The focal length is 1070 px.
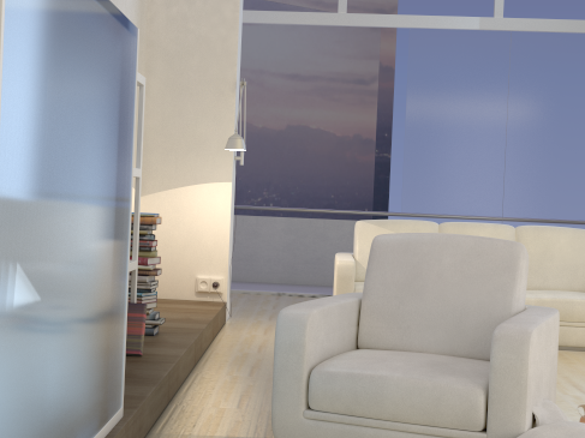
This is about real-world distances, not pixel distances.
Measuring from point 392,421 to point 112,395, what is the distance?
0.98m

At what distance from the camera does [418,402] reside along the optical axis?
371 cm

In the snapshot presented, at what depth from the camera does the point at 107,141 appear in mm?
3291

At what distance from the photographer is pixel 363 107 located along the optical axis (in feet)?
57.8

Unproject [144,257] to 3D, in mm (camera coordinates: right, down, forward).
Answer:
(-841, 219, 6020)

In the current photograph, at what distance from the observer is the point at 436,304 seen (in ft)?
14.0

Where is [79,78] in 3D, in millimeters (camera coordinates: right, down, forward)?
(-578, -382, 2860)

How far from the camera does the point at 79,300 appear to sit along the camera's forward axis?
9.81ft

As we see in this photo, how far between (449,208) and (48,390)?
839 centimetres

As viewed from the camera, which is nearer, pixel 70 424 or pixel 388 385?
pixel 70 424

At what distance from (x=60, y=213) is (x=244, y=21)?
325 inches

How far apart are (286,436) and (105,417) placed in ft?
2.46

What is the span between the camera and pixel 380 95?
1841 cm

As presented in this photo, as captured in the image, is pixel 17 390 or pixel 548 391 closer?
pixel 17 390

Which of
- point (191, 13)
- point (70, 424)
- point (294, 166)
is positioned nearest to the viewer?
point (70, 424)

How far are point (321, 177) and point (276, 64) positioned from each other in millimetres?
1969

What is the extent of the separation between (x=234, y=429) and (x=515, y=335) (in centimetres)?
138

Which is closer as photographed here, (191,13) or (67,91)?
(67,91)

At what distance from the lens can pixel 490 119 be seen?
1073 cm

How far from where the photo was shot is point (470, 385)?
12.1 feet

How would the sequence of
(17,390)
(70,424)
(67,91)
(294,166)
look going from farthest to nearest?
(294,166), (70,424), (67,91), (17,390)

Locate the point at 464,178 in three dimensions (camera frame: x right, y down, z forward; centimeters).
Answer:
(170, -41, 1074)

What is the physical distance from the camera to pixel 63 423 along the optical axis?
2847 mm
